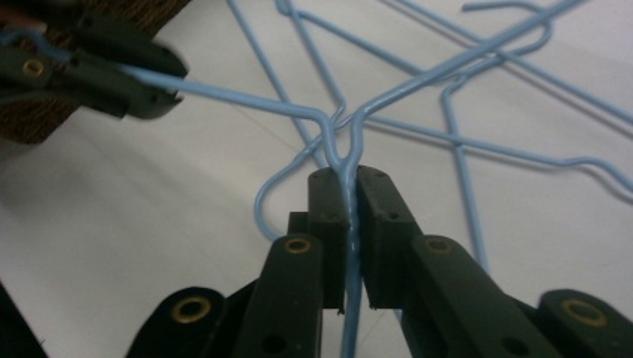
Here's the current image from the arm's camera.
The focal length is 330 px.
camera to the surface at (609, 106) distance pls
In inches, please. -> It's 7.9 inches away.
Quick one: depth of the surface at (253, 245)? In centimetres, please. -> Depth: 20.7 centimetres.
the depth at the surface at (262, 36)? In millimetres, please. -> It's roughly 268 millimetres from the lens.
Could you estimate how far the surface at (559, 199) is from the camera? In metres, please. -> I'd say 0.189 metres.
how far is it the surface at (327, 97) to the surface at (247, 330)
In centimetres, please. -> 20.8 centimetres
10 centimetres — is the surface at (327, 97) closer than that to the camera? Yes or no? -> No
